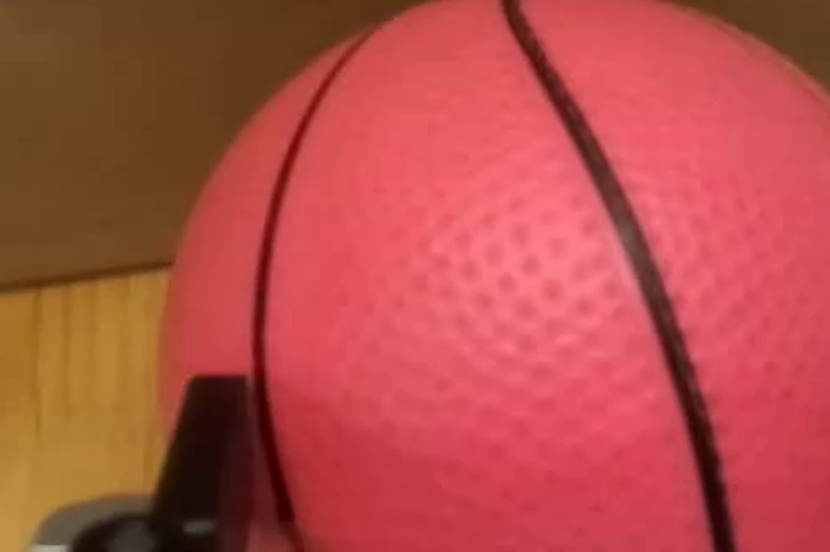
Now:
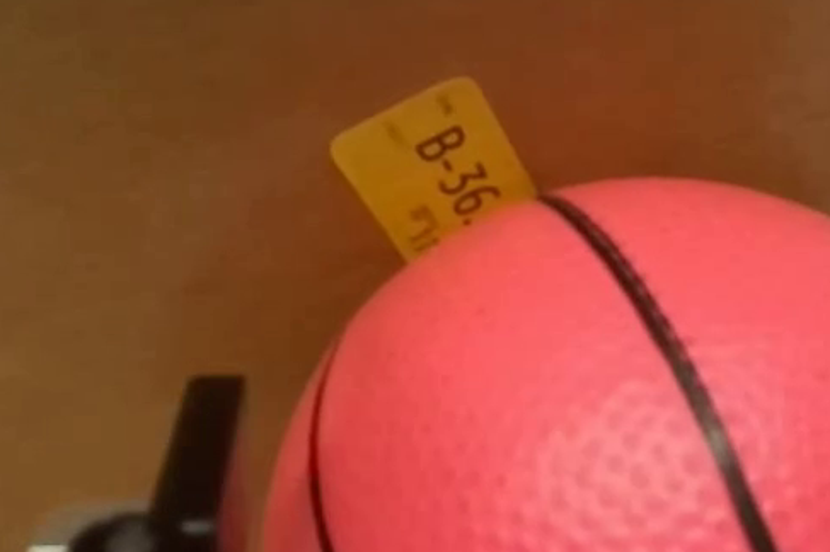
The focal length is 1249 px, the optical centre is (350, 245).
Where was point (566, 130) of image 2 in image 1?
out of view
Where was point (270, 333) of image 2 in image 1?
out of view
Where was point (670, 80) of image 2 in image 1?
out of view
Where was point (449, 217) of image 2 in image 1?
out of view
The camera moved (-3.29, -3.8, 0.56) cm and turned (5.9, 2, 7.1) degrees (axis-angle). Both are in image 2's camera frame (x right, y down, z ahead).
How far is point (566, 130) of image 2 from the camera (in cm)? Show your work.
Same point in image 1: out of view, so can't triangulate
Depth by eye ≈ 20.2 cm
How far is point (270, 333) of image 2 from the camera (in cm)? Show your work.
Same point in image 1: out of view, so can't triangulate
Depth by eye ≈ 22.4 cm
